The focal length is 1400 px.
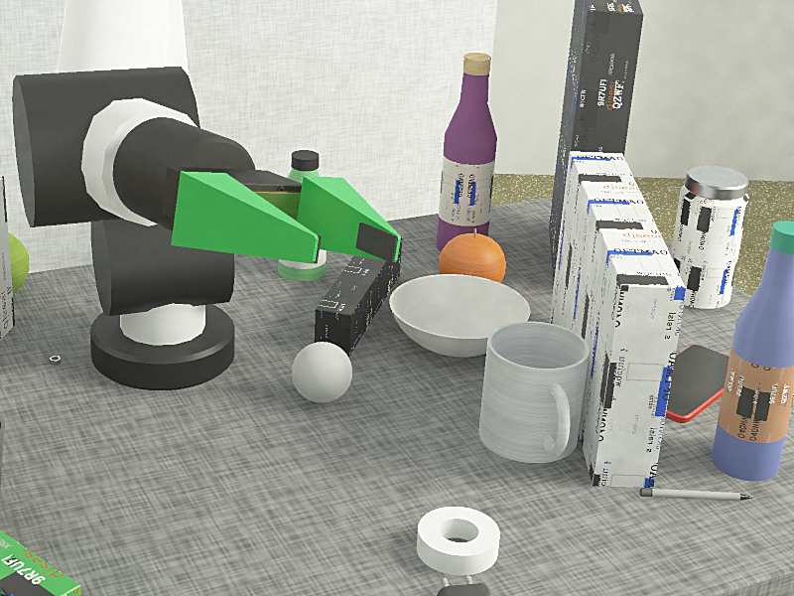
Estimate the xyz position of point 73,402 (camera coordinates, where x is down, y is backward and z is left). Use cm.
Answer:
(9.6, -129.0, 29.7)

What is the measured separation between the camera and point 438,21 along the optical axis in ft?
6.433

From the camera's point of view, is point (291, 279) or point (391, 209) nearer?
point (291, 279)

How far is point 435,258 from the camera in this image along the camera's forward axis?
63.58 inches

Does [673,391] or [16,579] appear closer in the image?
[16,579]

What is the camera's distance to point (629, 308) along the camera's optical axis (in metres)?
1.138

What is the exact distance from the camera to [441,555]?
1090 millimetres

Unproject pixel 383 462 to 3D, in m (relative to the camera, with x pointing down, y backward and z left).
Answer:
(0.144, -1.231, 0.012)

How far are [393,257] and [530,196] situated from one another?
2.976 metres

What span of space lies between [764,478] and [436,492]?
29.5 cm

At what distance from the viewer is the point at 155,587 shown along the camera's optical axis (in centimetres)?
106.0

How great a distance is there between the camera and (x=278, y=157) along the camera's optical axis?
1.940 m

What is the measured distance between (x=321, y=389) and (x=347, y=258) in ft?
1.124

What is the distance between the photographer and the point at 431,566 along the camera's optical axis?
3.611 ft

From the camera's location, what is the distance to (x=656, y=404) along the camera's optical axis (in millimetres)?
1179

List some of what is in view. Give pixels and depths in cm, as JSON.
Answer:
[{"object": "box", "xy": [354, 301], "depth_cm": 140.2}, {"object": "bowl", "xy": [456, 312], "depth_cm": 147.5}]

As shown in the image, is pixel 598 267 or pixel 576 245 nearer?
pixel 598 267

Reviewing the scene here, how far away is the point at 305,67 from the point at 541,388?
0.831m
